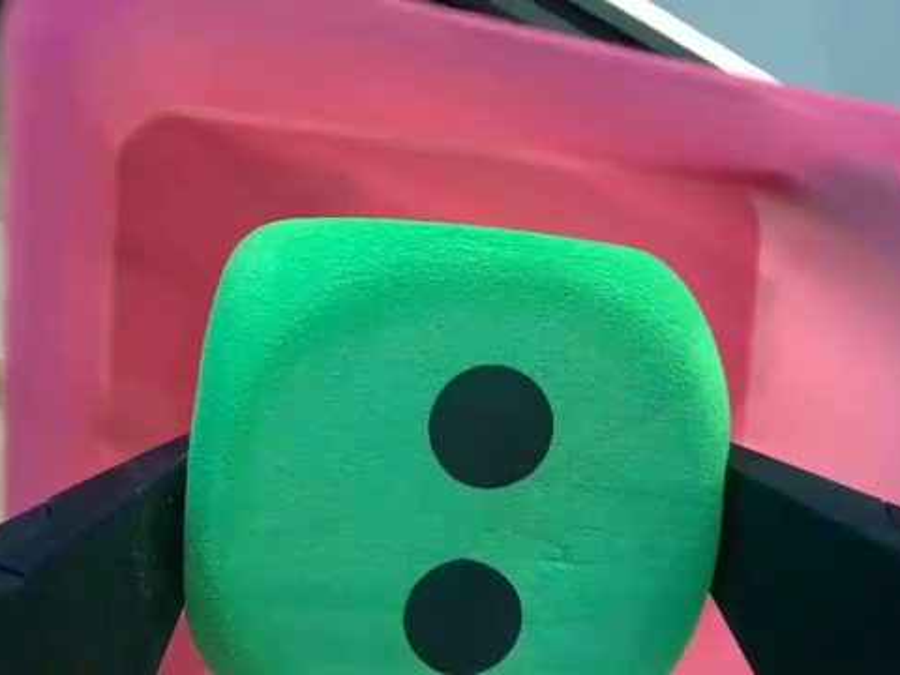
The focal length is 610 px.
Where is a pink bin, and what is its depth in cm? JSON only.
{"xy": [216, 119], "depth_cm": 17.3}
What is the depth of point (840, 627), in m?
0.07
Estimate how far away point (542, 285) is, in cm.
8.2
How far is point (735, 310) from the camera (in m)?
0.24
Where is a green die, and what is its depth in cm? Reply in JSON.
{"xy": [456, 460], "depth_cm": 8.3}
